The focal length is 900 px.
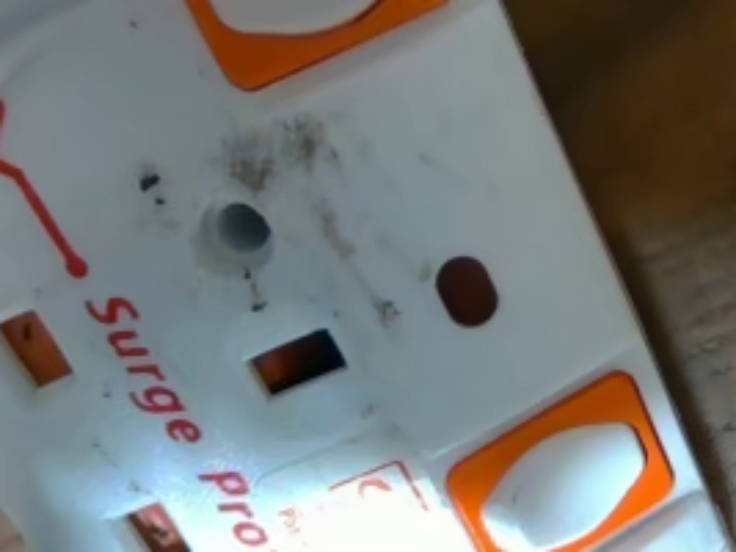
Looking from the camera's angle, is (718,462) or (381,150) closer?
(381,150)

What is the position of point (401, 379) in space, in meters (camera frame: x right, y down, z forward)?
(0.003, 0.010, 0.083)

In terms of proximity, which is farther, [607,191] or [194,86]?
[607,191]

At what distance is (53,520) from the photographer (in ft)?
0.306

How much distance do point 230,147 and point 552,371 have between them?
0.035m

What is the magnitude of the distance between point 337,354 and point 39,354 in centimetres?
2.7

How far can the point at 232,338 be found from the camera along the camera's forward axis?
0.083 m

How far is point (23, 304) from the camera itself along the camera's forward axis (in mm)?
85

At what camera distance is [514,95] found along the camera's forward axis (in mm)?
79

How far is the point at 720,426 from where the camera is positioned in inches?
4.19

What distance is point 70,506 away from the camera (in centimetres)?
9.2

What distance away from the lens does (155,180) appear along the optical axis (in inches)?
3.12

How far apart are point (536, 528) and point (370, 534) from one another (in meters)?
0.016

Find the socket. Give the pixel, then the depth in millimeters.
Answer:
(315, 354), 83 millimeters

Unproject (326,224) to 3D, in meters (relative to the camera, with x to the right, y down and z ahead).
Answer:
(-0.003, -0.004, 0.080)

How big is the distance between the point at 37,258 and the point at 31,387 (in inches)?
0.53

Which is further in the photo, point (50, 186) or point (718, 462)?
point (718, 462)

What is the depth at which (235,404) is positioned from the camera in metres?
0.085
